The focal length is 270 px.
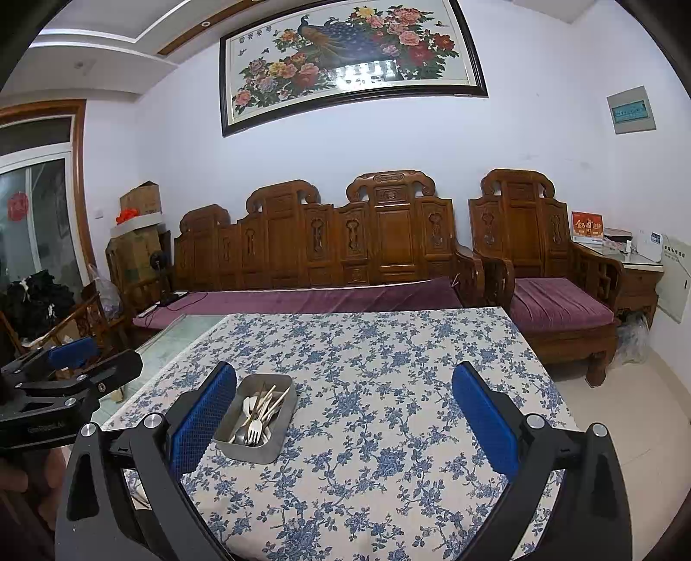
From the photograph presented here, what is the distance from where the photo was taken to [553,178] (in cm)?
117.8

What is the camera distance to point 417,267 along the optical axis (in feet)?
4.841

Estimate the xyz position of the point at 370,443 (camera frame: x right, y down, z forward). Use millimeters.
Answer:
(47, 272, 417)

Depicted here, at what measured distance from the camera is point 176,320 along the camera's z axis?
105.5 cm

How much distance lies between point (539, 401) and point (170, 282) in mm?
2417

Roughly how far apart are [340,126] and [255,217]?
82.2cm

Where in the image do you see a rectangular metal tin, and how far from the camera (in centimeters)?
(277, 449), 40.3 centimeters

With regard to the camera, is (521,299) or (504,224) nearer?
(521,299)

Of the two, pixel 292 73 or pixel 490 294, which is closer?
pixel 490 294

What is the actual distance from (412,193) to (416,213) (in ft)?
0.388

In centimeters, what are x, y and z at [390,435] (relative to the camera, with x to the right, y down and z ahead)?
(8.4, 26.3, 43.0)

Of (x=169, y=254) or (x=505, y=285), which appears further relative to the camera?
(x=169, y=254)

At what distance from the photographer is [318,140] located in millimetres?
1470

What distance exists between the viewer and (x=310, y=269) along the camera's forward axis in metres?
1.630

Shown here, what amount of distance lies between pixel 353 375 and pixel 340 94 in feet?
5.231

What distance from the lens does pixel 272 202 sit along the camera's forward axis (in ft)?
5.371

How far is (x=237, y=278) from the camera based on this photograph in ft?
5.806

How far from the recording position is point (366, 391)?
1.823 feet

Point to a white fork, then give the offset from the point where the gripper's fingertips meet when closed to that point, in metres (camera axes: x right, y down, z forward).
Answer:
(256, 427), offset (-0.165, 0.219, 0.302)

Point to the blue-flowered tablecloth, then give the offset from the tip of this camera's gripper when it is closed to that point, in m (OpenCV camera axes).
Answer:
(389, 367), offset (0.110, 0.151, 0.500)
